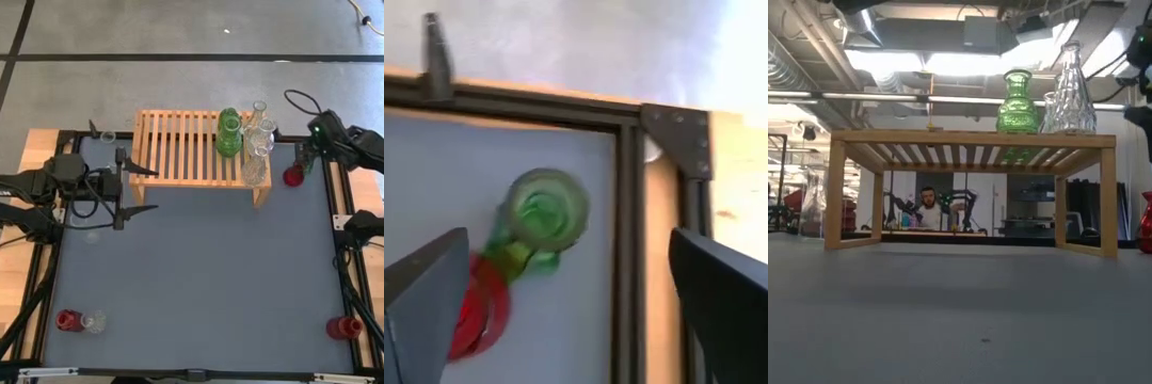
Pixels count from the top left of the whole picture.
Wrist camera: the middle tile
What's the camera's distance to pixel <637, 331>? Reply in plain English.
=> Around 0.255 metres.
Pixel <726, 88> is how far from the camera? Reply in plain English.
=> I'd estimate 1.431 metres.
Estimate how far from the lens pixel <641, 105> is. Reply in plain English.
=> Estimated at 0.294 metres.
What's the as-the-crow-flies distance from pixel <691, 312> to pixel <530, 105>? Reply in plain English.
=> Close to 0.217 metres.
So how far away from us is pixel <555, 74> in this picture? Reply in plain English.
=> The depth is 1.282 metres.
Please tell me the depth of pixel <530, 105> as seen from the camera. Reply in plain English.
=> Depth: 0.278 metres.
